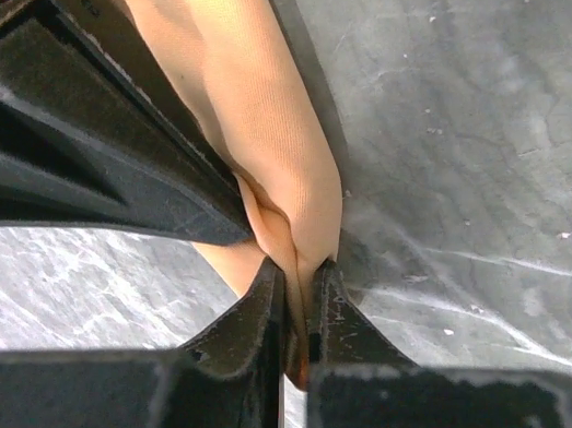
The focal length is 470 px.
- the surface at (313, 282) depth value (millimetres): 121
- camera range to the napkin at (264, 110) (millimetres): 126
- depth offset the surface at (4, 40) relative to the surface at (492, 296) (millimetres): -26
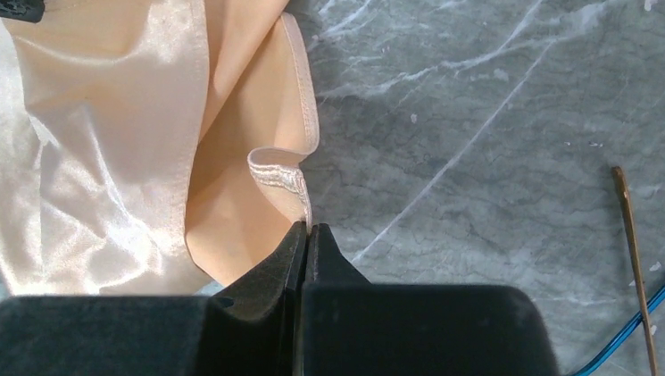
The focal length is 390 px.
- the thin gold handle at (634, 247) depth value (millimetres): 219
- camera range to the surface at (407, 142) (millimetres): 229
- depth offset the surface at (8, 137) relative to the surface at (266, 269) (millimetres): 121
